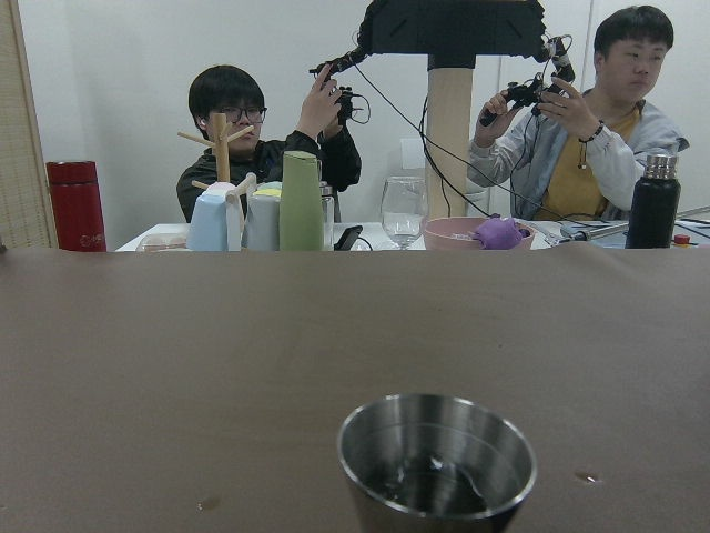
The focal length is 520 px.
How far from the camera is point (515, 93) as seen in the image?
136.5cm

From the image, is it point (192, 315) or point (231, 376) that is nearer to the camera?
point (231, 376)

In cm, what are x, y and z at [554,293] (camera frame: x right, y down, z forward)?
(21.9, 2.7, 57.0)

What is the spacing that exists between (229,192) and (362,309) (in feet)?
1.18

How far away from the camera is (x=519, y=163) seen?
1.75 meters

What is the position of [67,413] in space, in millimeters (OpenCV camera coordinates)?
(-192, 96, 343)

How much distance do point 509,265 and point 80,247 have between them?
601 mm

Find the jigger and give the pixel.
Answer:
[436, 461]

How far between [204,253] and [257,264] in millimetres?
98

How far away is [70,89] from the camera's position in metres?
2.39

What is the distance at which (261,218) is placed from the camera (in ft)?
2.65

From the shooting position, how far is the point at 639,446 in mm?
313

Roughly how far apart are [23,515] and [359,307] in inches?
13.17

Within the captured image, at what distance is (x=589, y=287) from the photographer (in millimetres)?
594

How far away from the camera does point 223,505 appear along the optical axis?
0.868 feet

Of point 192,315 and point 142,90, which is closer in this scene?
point 192,315

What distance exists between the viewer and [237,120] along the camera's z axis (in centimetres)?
139.5

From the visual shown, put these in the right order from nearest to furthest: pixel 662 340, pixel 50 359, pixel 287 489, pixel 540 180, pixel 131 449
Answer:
pixel 287 489, pixel 131 449, pixel 50 359, pixel 662 340, pixel 540 180
